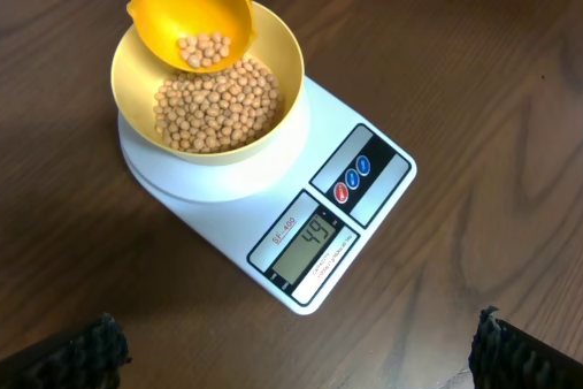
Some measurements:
hand lateral shift for the pale-yellow bowl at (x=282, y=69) (cm) = left: 1.3
hand lateral shift for the yellow scoop (cm) = left: 7.7
vertical TCP jog to the yellow scoop in wrist frame (cm) = up: 7.0
in-hand camera vertical offset from the gripper axis to the pale-yellow bowl (cm) = up: 4.4
the pale-yellow bowl range from camera (cm) = 26.4
